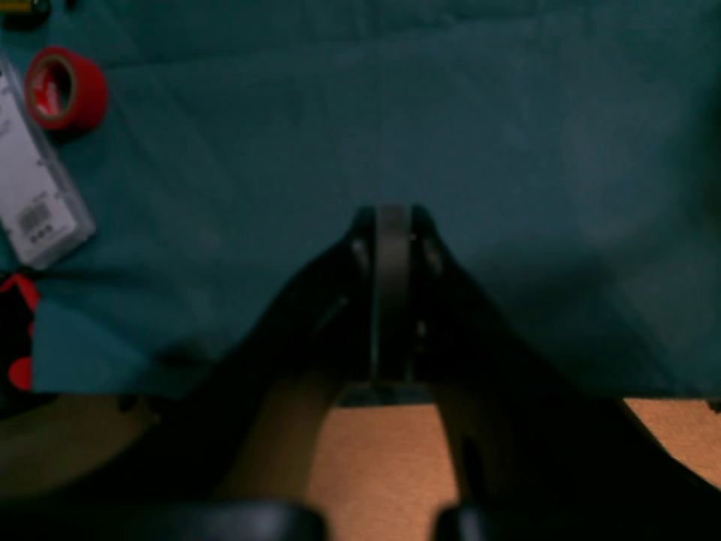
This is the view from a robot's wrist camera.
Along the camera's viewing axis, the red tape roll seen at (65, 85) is 251 millimetres out.
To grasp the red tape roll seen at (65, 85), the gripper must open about 49 millimetres.
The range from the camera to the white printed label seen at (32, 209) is 243 millimetres.
